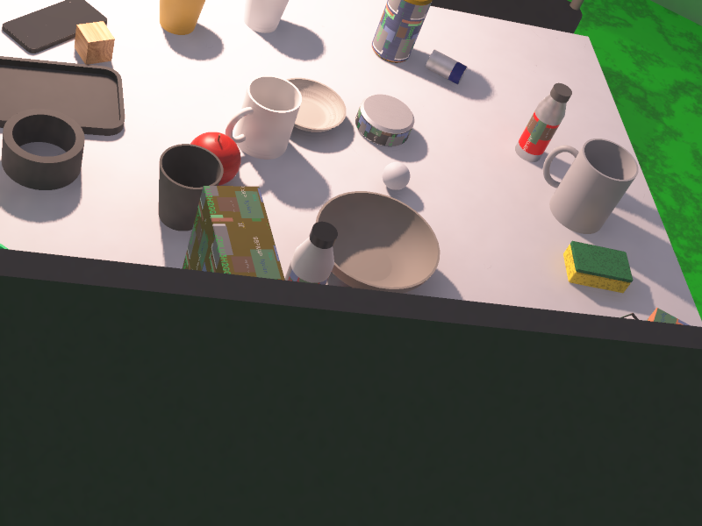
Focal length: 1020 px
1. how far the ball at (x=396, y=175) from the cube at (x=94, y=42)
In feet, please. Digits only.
1.5
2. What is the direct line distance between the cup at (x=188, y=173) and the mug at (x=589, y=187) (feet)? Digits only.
1.9
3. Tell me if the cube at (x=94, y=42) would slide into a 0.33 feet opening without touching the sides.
yes
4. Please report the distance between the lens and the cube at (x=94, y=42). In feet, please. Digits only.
4.7
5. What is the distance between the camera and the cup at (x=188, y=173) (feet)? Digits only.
4.3
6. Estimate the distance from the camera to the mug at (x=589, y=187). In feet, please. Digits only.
4.8
